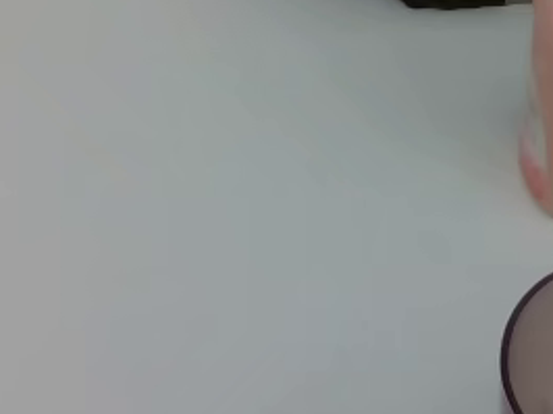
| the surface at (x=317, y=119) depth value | 50.5 cm |
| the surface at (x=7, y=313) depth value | 45.8 cm |
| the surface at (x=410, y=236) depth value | 46.4 cm |
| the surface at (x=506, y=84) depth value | 50.8 cm |
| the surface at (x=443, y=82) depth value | 51.2 cm |
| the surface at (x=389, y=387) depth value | 42.4 cm |
